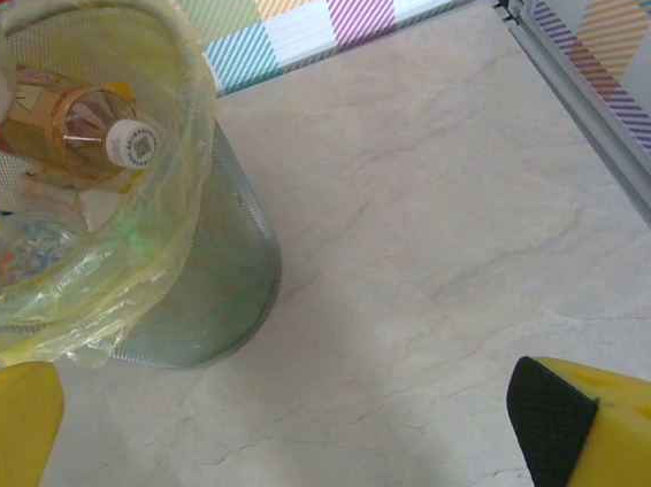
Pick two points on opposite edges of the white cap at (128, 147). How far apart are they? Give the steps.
Real span ≈ 3.1 cm
Edges: (119, 166), (141, 123)
Span in pixels = √((141 - 119)² + (166 - 123)²) = 48 px
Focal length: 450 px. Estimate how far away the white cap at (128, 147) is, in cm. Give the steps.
Distance from the camera = focal length · real span / span in pixels = 450 · 3.1 / 48 = 29.1 cm
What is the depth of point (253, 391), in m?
0.450
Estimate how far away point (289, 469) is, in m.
0.408
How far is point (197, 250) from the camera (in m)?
0.316
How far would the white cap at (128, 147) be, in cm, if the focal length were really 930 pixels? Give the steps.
Distance from the camera = focal length · real span / span in pixels = 930 · 3.1 / 48 = 60.1 cm
